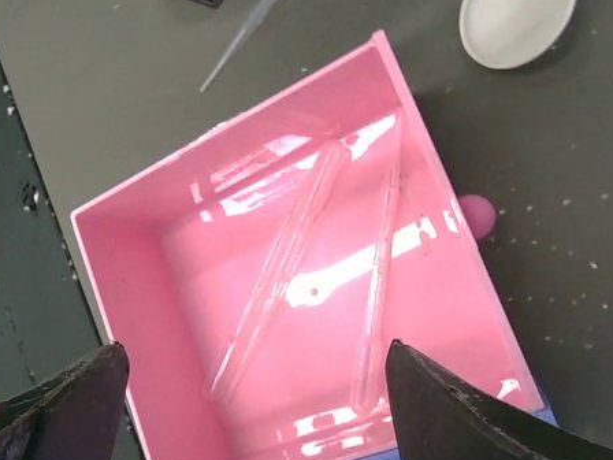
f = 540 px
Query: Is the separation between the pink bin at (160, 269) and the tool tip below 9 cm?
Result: No.
